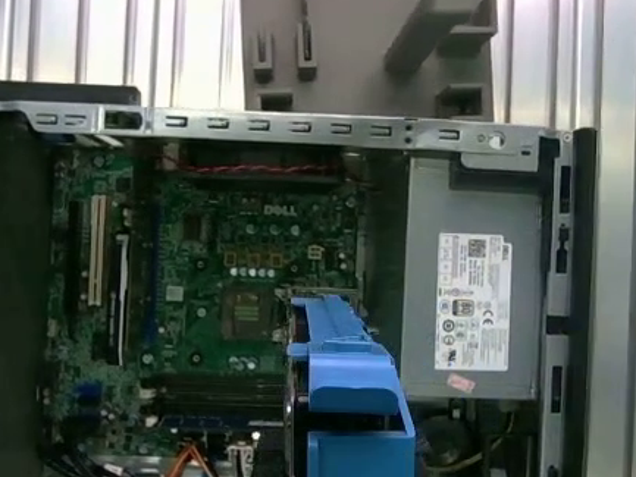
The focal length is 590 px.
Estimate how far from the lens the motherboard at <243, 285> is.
I'd say 18.3 in.

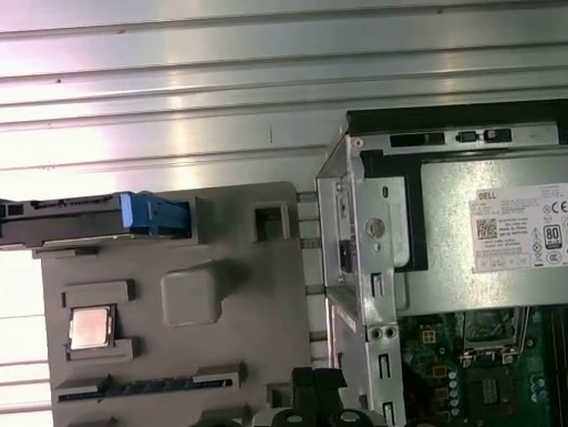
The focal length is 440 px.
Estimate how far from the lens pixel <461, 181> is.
I'd say 8.7 in.

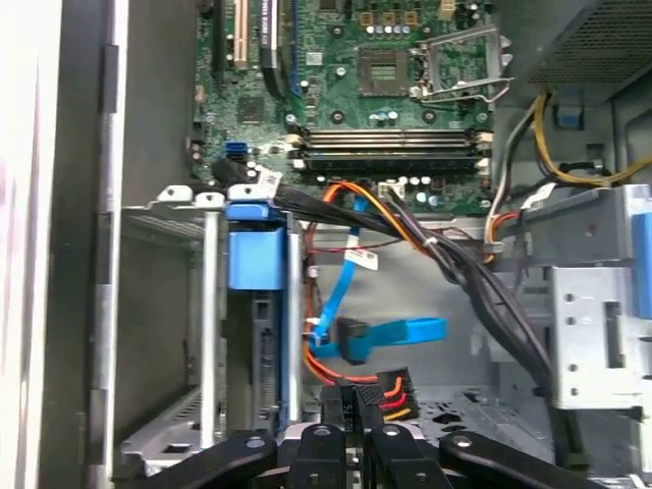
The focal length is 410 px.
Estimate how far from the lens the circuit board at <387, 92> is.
I'd say 13.0 in.

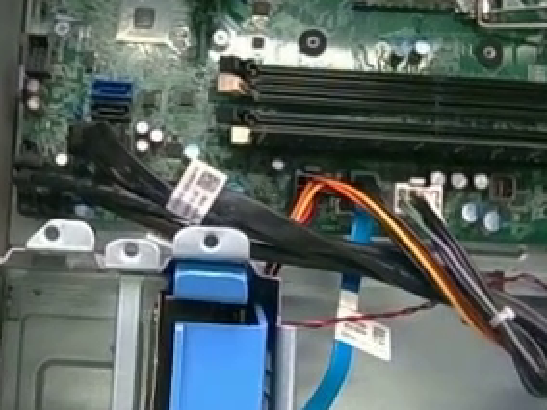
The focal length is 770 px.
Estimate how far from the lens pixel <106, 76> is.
I'd say 12.4 in.

